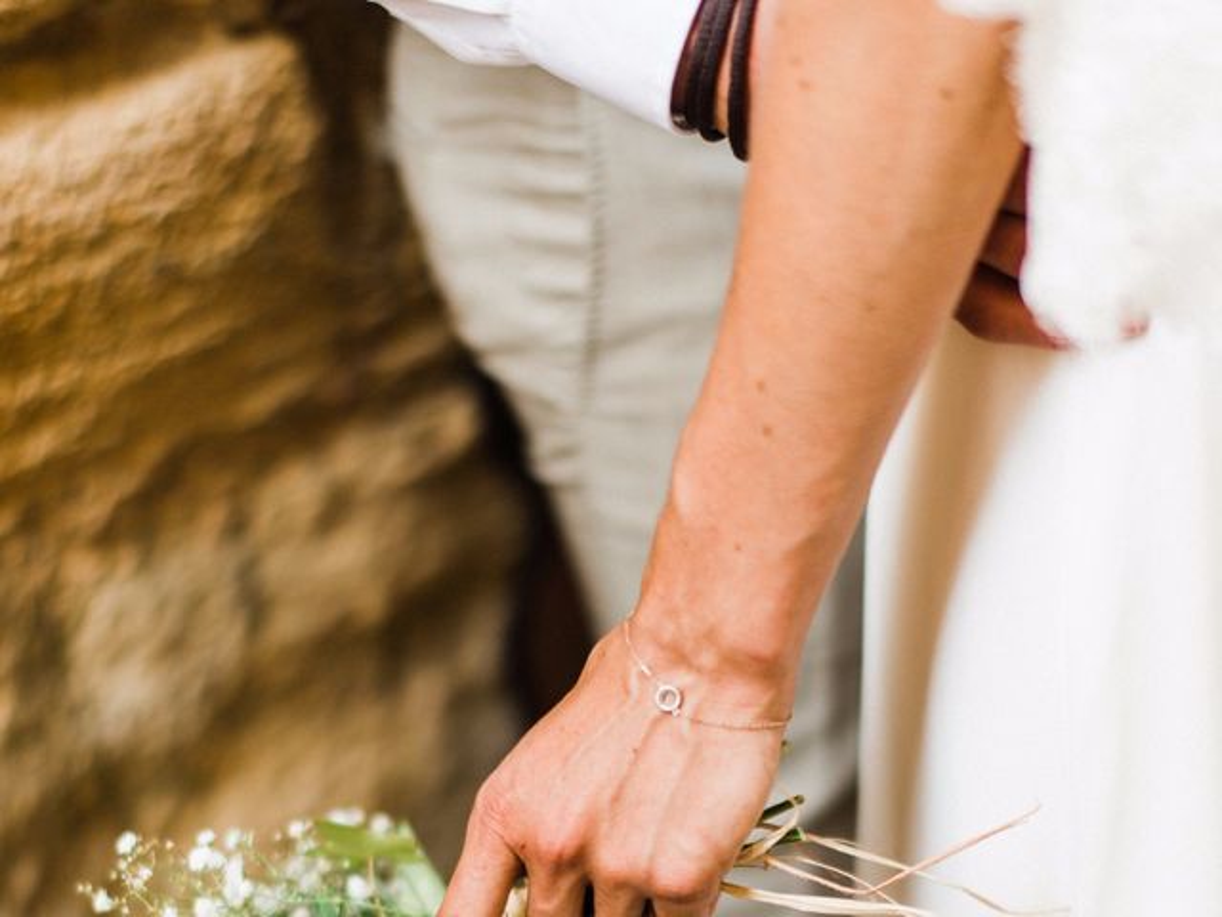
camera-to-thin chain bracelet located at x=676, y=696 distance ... 29.2 inches
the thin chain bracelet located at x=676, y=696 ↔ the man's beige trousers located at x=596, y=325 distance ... 10.2 inches
